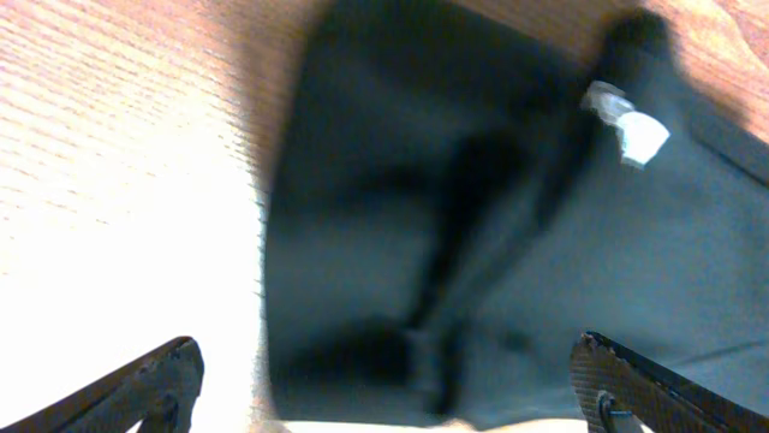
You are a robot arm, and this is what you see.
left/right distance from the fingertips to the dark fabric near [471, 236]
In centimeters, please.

right: 3.7

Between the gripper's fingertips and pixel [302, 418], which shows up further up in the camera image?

the gripper's fingertips

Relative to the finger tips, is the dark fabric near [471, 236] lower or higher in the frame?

higher

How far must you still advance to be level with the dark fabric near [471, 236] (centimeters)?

8.0

